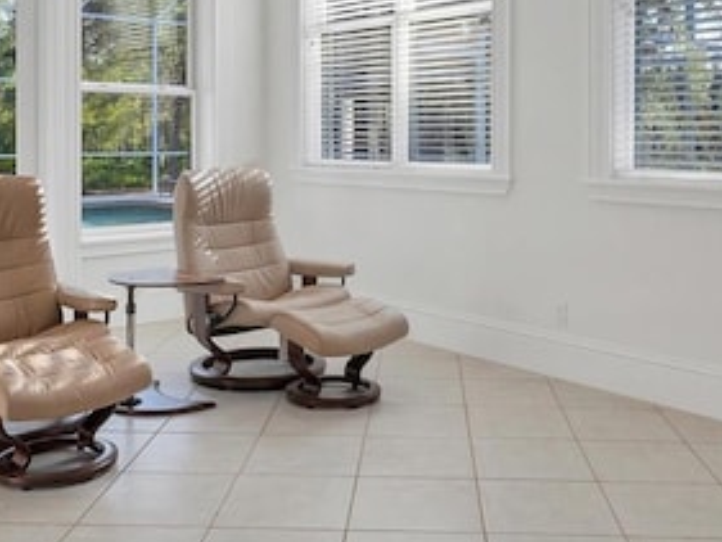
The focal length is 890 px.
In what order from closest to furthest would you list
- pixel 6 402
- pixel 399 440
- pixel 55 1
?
1. pixel 6 402
2. pixel 399 440
3. pixel 55 1

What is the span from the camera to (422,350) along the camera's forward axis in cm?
507

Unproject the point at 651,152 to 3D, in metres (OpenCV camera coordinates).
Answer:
(1.33, -0.54, 4.01)

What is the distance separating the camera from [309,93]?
585 cm

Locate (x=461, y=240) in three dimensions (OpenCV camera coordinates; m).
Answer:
(0.55, -0.18, 4.93)

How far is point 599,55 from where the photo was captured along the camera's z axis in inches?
160

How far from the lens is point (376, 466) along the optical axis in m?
3.37

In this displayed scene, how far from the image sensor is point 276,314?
13.4 ft

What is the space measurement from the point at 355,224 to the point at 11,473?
9.29ft

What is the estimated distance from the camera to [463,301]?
16.3ft

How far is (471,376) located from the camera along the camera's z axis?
454 cm

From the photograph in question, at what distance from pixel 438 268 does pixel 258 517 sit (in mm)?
2425

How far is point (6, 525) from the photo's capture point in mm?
2912

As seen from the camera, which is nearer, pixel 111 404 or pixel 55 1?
pixel 111 404

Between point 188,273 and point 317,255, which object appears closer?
point 188,273

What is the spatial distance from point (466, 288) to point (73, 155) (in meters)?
2.44

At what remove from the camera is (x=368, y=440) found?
12.0 feet

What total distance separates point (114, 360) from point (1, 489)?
55 cm

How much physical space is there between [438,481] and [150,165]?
133 inches

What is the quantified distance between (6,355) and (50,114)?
88.9 inches

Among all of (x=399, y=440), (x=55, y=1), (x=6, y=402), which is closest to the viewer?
(x=6, y=402)

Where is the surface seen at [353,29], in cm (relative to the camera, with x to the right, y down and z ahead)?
(-5, -152, 546)

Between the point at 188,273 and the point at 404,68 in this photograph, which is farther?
the point at 404,68
